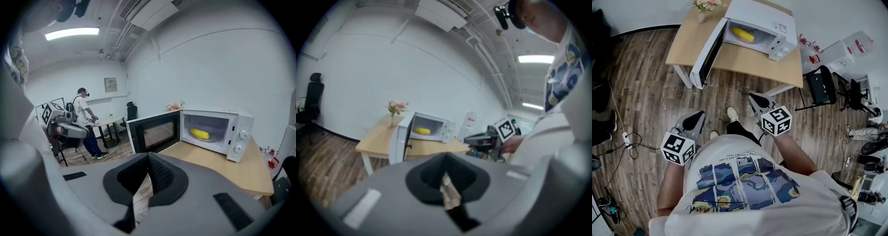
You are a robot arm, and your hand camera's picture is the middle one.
Operator: What's the range from the camera to the corn at (422, 131) (feet)? Answer in JSON.
Robot: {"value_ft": 2.1}
Operator: What's the range from the camera to the surface at (483, 70) (feet)? Answer in JSON.
Robot: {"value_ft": 6.9}
Operator: What's the range from the camera to the surface at (496, 68) (feet)? Answer in JSON.
Robot: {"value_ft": 4.8}
Operator: What's the range from the camera to the surface at (431, 60) (feet)? Answer in JSON.
Robot: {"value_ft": 3.9}
